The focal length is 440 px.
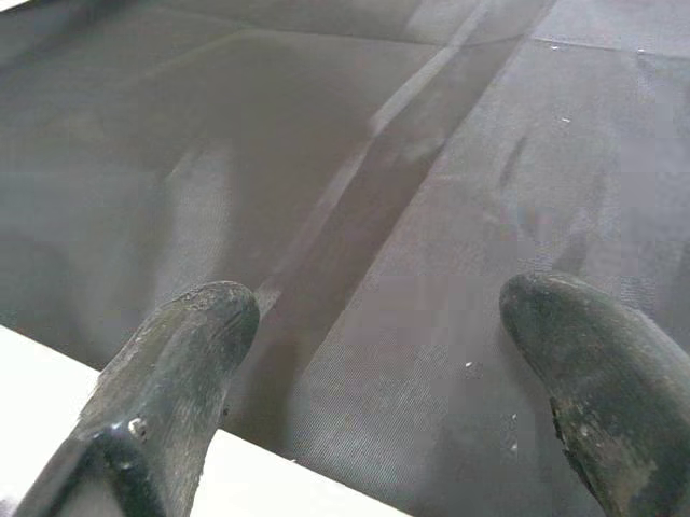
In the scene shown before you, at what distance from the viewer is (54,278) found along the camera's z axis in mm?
158

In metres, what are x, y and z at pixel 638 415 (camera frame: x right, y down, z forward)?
(0.042, 0.023, 0.063)

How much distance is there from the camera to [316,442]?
0.388ft

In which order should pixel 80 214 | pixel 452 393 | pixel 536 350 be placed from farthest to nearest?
1. pixel 80 214
2. pixel 452 393
3. pixel 536 350

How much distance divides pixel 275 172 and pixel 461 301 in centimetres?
9.4

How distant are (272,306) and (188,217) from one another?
5.5 cm

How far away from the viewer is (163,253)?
16.3 centimetres

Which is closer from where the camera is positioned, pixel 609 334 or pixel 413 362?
pixel 609 334

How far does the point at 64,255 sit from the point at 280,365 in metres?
0.10

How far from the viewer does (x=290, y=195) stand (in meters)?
0.18

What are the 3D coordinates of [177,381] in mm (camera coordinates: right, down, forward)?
(-25, 19, 64)

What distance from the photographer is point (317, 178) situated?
0.600ft

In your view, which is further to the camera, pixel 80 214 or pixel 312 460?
pixel 80 214

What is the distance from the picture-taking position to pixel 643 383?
6.2 centimetres

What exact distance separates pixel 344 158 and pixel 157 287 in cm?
9.1

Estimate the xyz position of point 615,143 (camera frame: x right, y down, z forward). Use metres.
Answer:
(0.108, -0.044, 0.176)

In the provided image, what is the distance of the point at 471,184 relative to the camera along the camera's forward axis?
0.17 metres

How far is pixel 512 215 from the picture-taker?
0.525 ft

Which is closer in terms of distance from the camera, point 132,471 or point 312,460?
point 132,471

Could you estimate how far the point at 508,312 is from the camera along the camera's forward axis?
100mm

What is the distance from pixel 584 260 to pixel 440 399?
0.07 meters

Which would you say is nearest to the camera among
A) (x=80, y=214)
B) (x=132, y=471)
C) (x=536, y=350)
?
(x=132, y=471)

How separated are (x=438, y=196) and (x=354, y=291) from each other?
53mm
